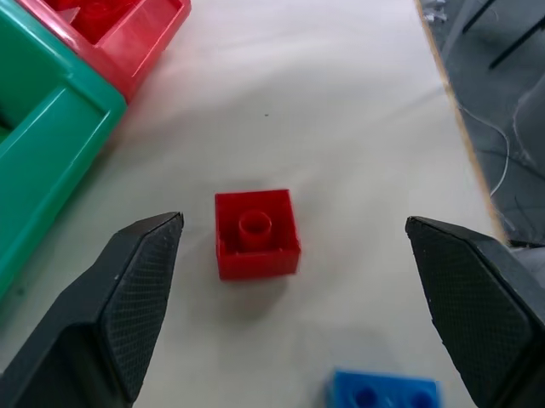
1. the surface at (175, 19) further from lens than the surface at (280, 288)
Yep
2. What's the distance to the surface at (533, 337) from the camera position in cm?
5.7 cm
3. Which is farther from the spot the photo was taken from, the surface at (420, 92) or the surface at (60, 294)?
The surface at (420, 92)
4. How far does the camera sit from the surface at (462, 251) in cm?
7.5 cm
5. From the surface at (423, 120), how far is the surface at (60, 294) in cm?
20.9 cm
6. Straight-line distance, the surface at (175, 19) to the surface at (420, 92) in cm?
17.1 cm
